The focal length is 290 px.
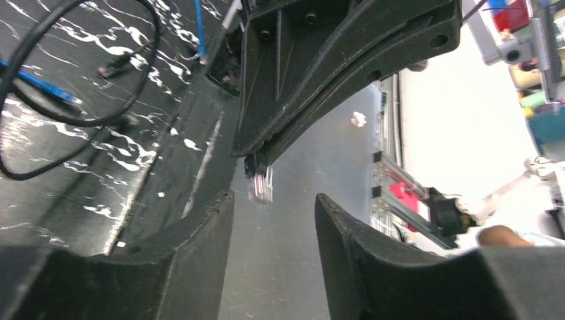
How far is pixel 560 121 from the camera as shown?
1.957m

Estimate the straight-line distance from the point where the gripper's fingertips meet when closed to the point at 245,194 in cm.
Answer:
33.3

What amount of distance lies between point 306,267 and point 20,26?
0.530 metres

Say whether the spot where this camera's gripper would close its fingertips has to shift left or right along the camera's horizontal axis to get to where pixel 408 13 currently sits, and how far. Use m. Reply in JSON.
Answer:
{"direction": "right", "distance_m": 0.059}

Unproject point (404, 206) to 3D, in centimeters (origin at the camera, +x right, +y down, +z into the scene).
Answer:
(35.2, 12.1, 79.7)

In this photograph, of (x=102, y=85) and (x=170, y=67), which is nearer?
(x=102, y=85)

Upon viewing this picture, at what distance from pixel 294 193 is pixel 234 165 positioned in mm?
140

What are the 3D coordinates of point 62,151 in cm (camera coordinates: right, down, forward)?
(-24.6, -1.3, 32.5)

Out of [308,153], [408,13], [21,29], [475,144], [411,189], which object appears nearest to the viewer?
[408,13]

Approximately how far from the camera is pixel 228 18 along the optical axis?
57.2 centimetres

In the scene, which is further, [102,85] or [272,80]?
[102,85]

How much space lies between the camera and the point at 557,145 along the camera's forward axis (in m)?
1.986

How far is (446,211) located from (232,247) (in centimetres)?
71.9

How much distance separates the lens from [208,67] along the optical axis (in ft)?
1.646

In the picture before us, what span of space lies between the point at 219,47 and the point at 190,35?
5.5cm

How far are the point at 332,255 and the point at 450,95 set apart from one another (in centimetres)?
288.8

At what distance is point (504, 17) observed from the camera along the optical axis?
2.751m

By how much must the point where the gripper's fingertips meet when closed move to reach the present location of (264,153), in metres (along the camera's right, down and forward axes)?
(-0.004, -0.023, 0.001)

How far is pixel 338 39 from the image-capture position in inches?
4.98

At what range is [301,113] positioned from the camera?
0.148 meters

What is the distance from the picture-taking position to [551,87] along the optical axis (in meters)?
0.453

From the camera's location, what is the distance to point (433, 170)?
2.293m

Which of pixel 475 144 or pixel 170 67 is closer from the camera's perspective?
pixel 170 67

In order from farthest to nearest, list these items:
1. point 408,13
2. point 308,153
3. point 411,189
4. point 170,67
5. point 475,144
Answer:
point 475,144, point 411,189, point 308,153, point 170,67, point 408,13

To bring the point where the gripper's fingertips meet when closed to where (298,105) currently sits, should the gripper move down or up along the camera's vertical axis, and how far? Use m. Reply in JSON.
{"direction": "up", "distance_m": 0.046}

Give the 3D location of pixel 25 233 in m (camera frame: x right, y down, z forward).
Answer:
(-0.253, 0.071, 0.286)

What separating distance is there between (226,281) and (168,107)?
27.0 cm
